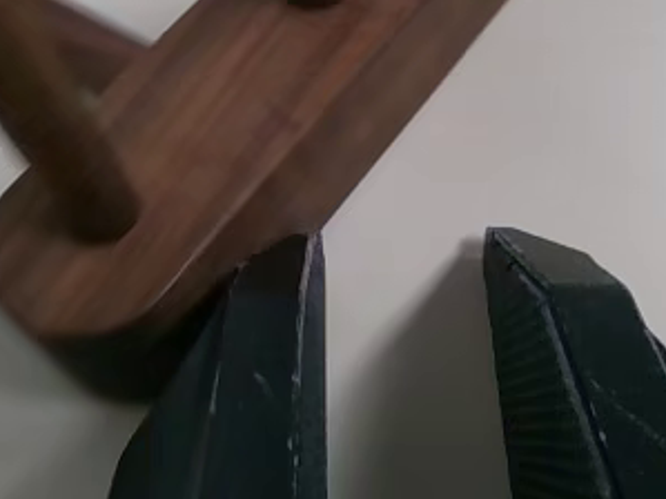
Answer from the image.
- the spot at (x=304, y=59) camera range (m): 0.10
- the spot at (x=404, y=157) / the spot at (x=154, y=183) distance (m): 0.04
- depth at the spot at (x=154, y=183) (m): 0.09
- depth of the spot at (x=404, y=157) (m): 0.12
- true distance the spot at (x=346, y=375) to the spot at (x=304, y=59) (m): 0.04
